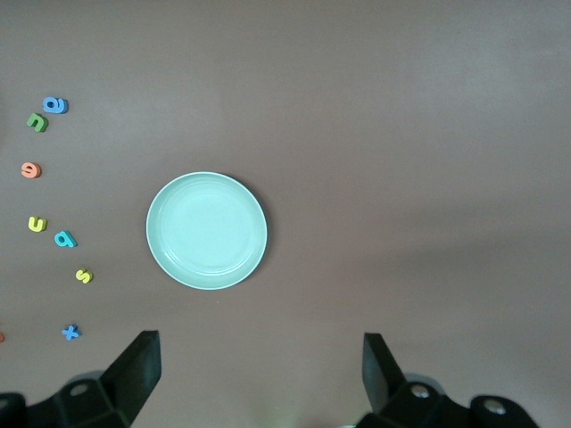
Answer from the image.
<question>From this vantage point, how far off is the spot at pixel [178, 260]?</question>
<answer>Approximately 590 mm.</answer>
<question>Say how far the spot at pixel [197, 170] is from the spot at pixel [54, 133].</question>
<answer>Approximately 241 mm.</answer>
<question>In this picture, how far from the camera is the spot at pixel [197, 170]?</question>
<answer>Approximately 567 mm.</answer>
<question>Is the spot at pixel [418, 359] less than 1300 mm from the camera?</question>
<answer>Yes.</answer>
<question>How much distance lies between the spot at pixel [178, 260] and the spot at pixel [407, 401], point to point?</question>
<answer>Approximately 539 mm.</answer>
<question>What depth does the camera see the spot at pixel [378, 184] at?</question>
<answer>Approximately 564 mm.</answer>
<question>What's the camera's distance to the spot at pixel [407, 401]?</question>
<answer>Approximately 100 mm.</answer>
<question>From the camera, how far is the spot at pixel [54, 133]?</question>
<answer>Approximately 560 mm.</answer>
